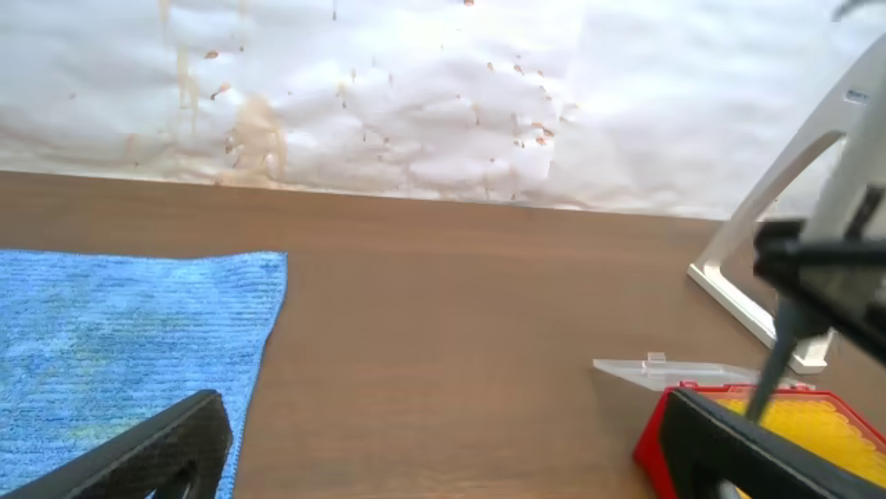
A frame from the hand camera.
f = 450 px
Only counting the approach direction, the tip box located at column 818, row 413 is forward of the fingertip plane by 143 mm.
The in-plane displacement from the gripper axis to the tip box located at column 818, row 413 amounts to 227 mm to the right and 136 mm down.
